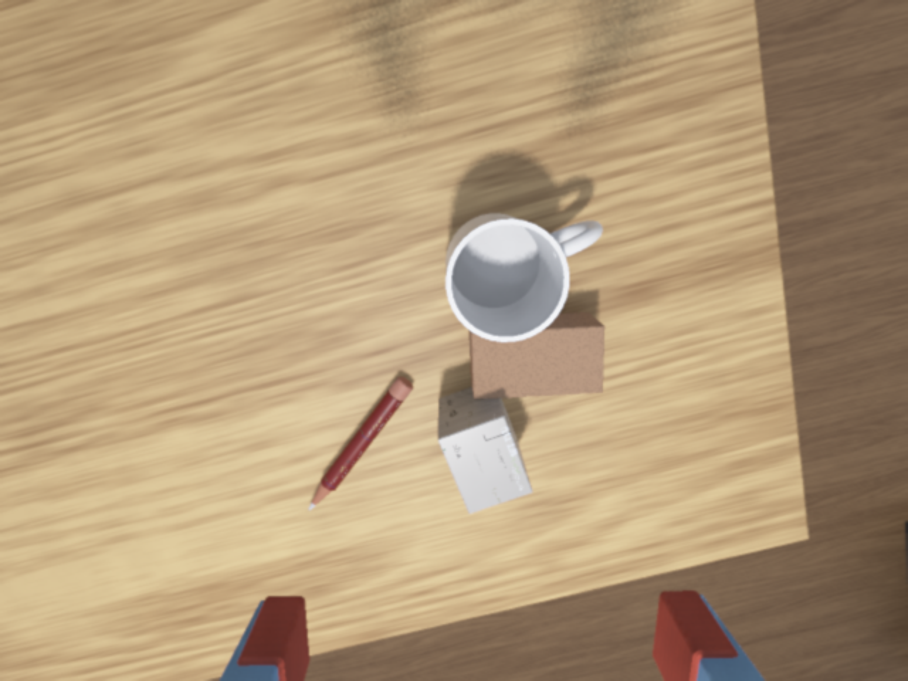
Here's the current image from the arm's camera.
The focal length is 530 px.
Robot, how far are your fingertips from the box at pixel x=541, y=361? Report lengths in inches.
11.1 in from the fingertips.
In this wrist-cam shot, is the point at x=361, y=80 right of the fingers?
Nope
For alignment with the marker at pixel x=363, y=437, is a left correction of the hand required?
Yep
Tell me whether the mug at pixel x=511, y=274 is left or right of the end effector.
Right, no doubt.
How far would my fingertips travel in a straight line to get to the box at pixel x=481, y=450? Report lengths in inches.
About 10.1 in straight-line.
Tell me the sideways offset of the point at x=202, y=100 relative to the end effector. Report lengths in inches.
Around 7.3 in left.
